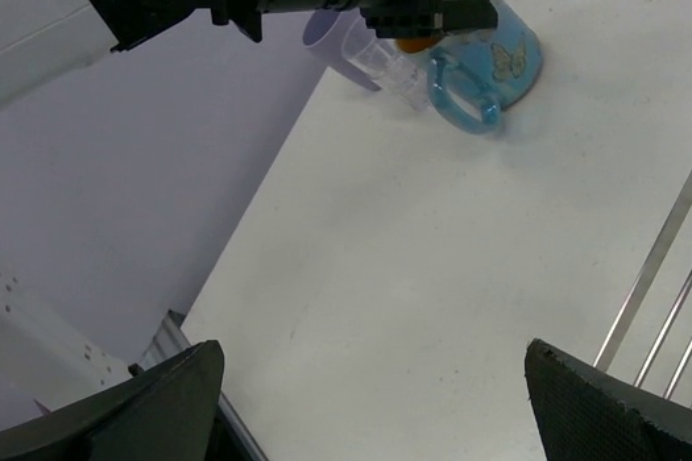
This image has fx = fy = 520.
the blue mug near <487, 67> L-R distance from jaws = 0.096 metres right
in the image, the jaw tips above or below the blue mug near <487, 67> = below
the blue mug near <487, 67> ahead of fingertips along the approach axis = 0.339 metres
